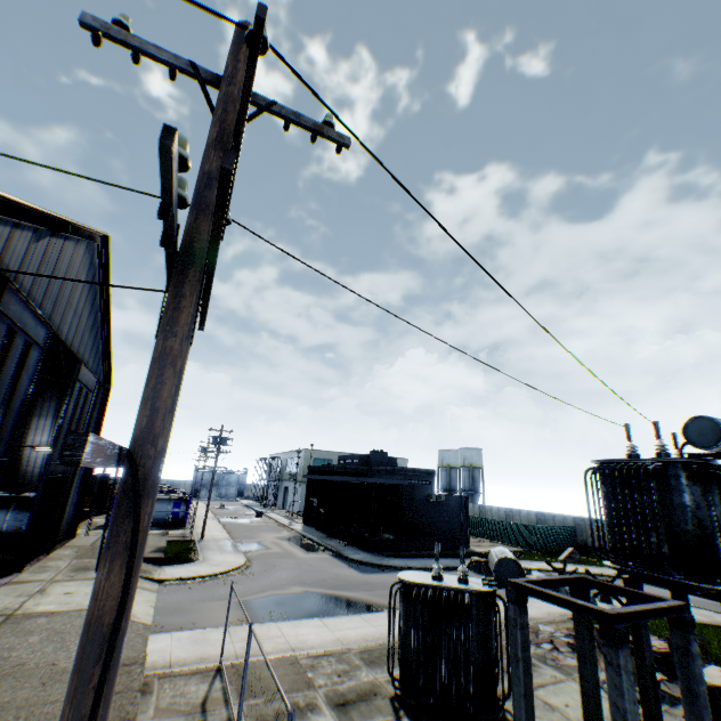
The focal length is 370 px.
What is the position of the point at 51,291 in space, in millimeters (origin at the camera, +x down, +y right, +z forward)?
(-2848, -12788, 15242)

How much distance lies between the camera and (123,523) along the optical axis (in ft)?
6.77

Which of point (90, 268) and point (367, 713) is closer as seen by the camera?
point (367, 713)

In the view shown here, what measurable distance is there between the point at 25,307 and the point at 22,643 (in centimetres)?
1060

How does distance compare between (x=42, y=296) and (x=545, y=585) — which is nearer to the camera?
(x=545, y=585)

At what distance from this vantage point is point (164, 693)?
31.6 ft

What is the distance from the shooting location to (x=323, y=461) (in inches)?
2350

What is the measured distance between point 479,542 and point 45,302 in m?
42.4

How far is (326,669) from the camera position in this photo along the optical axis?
37.2ft

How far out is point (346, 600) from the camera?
60.7 feet

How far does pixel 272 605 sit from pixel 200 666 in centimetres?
665

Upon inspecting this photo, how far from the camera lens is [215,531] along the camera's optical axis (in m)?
36.5

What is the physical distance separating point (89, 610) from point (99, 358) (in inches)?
1087

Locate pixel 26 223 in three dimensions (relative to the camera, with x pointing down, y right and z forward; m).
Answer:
(-4.49, -10.92, 12.06)

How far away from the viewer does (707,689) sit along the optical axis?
10.1 meters

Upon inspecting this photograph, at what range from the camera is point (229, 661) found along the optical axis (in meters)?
11.5

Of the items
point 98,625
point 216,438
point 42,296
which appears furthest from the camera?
point 216,438

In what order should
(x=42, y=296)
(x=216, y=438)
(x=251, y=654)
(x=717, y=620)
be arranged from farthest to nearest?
1. (x=216, y=438)
2. (x=717, y=620)
3. (x=42, y=296)
4. (x=251, y=654)

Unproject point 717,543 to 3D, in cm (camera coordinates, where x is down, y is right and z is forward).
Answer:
(405, 787, 798)

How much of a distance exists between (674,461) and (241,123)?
11599 mm

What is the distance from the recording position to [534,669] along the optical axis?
1211cm

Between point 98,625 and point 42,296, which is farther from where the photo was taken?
point 42,296

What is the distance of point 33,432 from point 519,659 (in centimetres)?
3219
